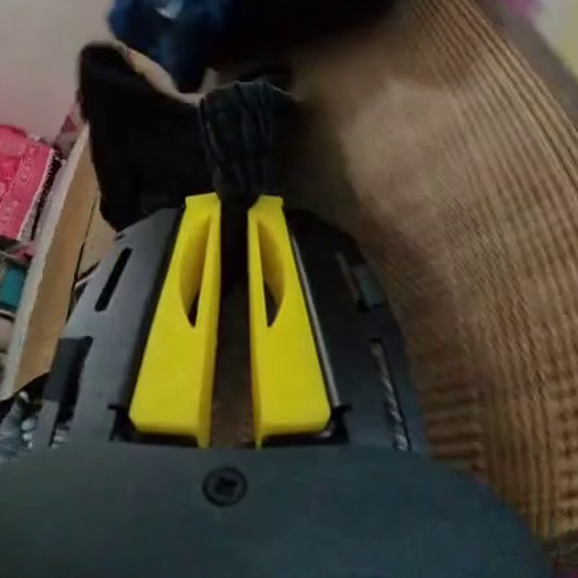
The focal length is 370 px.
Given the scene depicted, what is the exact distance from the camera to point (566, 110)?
0.137 meters

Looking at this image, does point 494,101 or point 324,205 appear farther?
point 324,205

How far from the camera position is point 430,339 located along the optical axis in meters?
0.176

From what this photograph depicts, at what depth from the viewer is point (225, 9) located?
284 millimetres

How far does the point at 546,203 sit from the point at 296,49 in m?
0.285

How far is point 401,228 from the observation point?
20.1 centimetres

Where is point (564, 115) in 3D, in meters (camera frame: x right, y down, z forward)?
(0.133, -0.071, 0.138)

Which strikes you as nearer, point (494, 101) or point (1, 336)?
point (494, 101)

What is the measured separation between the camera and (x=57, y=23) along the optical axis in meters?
1.631

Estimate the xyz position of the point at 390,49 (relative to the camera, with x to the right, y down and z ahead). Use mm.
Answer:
(80, -167, 229)

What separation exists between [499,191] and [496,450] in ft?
0.374

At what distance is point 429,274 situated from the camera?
183 mm

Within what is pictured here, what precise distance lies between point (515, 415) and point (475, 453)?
0.023m

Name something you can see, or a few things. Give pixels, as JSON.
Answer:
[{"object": "pants", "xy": [180, 136]}]

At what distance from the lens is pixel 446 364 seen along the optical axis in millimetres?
167

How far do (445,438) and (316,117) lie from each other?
236mm

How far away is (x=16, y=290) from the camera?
2.646 m

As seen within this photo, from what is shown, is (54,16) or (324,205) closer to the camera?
(324,205)
